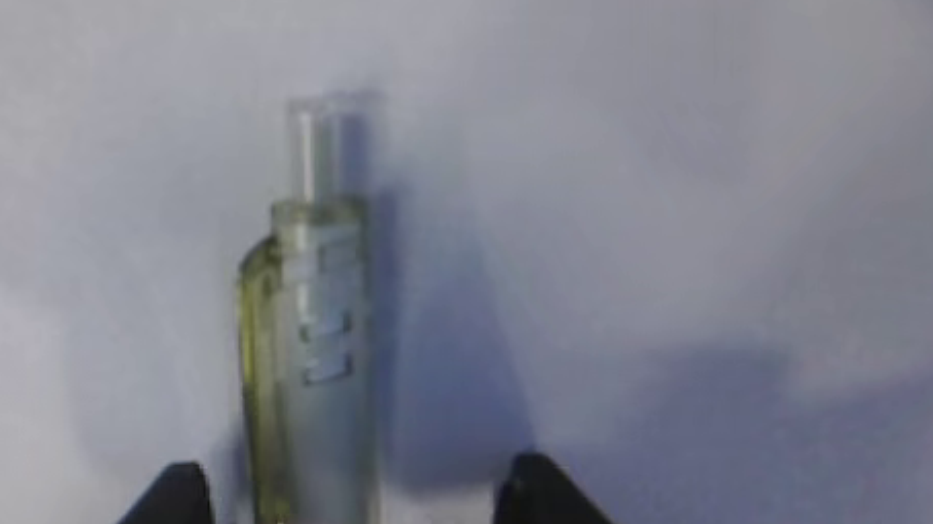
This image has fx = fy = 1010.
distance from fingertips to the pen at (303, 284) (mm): 27
